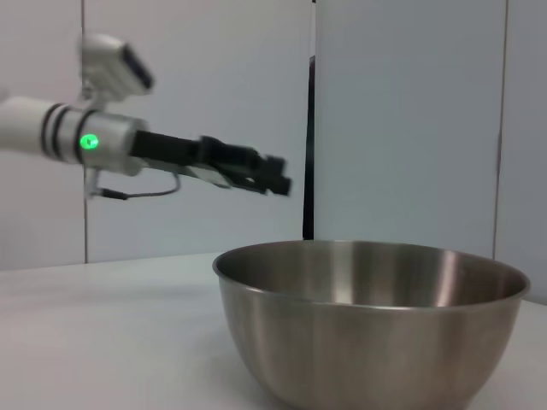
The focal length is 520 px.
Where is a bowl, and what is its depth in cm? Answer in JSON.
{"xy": [367, 325], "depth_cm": 27.0}
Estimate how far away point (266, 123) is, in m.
0.94
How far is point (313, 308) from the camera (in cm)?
28.2
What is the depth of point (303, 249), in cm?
47.8
